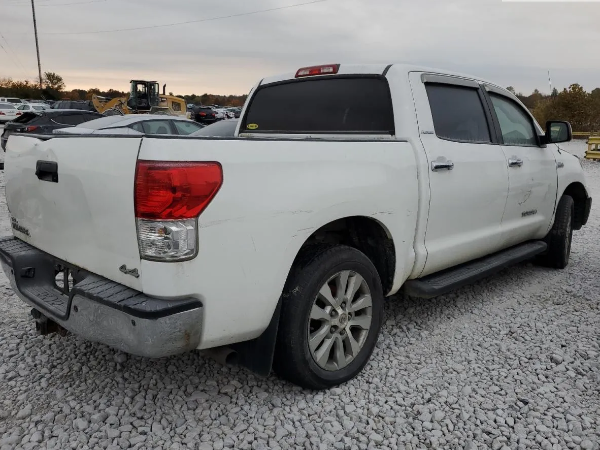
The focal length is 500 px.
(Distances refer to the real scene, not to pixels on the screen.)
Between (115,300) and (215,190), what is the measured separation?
667 millimetres

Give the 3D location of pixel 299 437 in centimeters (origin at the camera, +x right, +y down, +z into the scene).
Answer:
(0, 111, 260)

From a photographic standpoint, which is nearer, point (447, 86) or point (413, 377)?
point (413, 377)

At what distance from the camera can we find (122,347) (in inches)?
90.3

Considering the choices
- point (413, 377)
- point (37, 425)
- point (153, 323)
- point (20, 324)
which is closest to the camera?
point (153, 323)

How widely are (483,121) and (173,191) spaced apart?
2.99 meters

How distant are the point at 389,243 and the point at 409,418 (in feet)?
3.47

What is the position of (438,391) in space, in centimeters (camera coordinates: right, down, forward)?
(85, 102, 305)

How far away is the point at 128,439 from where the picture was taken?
2554 mm

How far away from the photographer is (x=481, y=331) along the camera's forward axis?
12.8 feet

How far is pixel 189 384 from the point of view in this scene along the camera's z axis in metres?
3.08

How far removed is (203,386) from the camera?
10.0 ft

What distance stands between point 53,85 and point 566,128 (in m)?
81.8

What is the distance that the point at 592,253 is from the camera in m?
6.28

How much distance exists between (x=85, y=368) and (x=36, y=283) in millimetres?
681

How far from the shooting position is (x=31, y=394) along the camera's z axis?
9.58 feet

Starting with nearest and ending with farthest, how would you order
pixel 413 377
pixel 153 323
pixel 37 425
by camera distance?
pixel 153 323, pixel 37 425, pixel 413 377

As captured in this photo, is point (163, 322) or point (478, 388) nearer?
point (163, 322)

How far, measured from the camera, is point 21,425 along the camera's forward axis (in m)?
2.64

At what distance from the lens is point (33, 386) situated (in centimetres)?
300

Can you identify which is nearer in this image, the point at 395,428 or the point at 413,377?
the point at 395,428

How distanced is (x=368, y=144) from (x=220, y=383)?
173 cm

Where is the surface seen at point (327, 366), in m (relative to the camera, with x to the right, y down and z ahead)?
(0.16, 0.84, 2.96)
